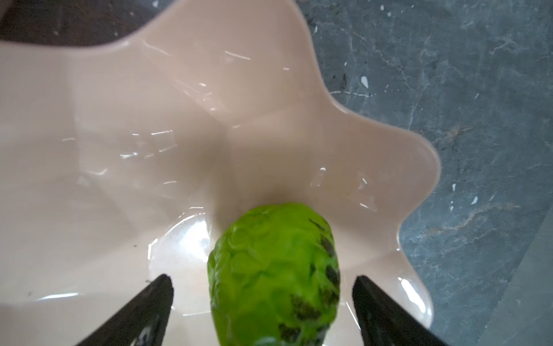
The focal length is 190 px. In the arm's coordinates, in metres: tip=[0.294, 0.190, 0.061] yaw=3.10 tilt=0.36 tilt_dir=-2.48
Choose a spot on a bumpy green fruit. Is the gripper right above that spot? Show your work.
Bumpy green fruit: at (275, 275)
Going straight down, the gripper lands at: (262, 283)
Offset right in the picture ≈ 0.000 m
Offset up in the picture ≈ 0.017 m
Picture right, in the arm's axes = (cos(yaw), sin(yaw)) = (cos(3.10), sin(3.10)) = (-0.999, 0.042)
Picture up, in the arm's axes = (-sin(yaw), cos(yaw)) = (-0.042, -0.999)
Move = offset right × picture right + offset up × picture up = 0.000 × (-0.999, 0.042) + 0.017 × (-0.042, -0.999) = (-0.001, -0.017) m
New position = tip + move = (0.294, 0.190) + (-0.001, -0.017) = (0.293, 0.173) m
Length of the move = √((-0.001)² + (-0.017)²) = 0.017 m
Lined up (within 0.02 m)? 0.017 < 0.02, so yes
